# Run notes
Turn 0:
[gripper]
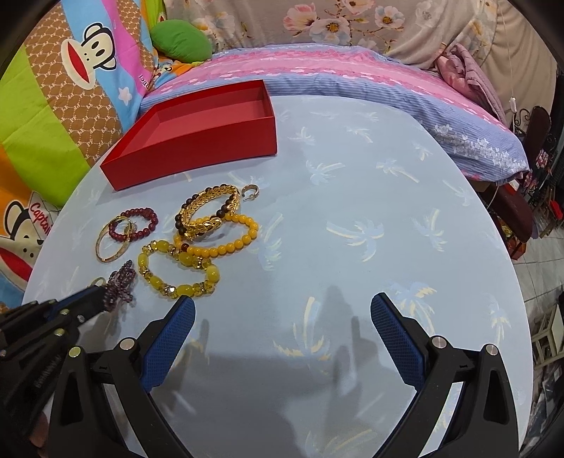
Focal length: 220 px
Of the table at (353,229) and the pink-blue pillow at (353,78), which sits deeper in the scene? the pink-blue pillow
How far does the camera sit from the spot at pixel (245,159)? 25.0 centimetres
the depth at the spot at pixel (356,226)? 18.3 centimetres
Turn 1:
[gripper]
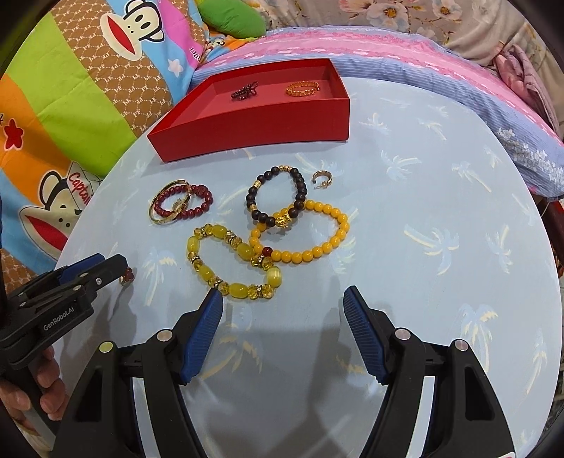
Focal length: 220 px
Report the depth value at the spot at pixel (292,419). 9.6 centimetres
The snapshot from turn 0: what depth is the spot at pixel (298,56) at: 65.7 centimetres
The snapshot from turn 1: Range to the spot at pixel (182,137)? 21.8 centimetres
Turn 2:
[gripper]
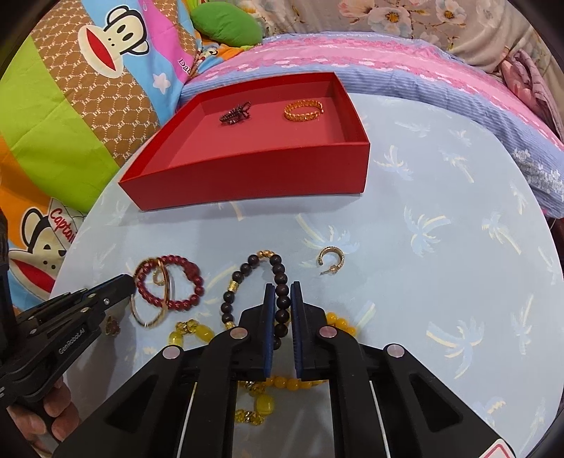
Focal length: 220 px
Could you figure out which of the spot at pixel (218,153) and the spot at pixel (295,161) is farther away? the spot at pixel (218,153)
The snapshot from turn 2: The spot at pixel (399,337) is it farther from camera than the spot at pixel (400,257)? no
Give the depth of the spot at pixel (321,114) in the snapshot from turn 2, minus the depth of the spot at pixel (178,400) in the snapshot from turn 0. 16.2 centimetres
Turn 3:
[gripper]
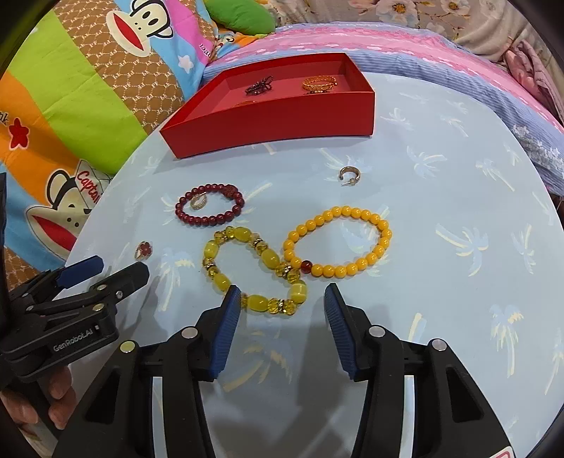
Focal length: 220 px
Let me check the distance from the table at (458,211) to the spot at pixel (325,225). 11.4 centimetres
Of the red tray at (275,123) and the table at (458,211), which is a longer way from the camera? the red tray
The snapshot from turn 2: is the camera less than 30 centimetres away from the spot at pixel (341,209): yes
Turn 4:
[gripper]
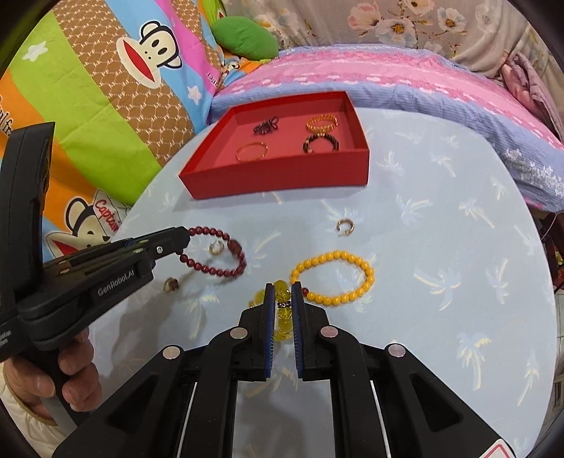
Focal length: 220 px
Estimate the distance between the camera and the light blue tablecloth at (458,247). 17.0 centimetres
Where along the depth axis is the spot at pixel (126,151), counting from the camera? 32.9 centimetres
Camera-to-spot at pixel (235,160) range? 34.1 centimetres
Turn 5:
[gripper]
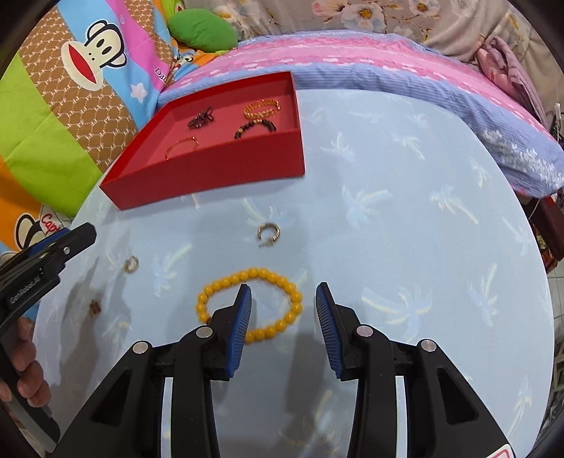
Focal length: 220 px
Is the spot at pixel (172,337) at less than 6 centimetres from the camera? no
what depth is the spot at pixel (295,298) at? 13.7 centimetres
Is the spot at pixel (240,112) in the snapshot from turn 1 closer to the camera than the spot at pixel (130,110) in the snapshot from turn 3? yes
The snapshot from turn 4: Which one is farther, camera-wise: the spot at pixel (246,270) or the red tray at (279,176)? the red tray at (279,176)
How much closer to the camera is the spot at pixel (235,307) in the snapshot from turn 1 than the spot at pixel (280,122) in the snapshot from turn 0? 16.8 centimetres
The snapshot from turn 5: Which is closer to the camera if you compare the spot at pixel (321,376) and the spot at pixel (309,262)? the spot at pixel (321,376)
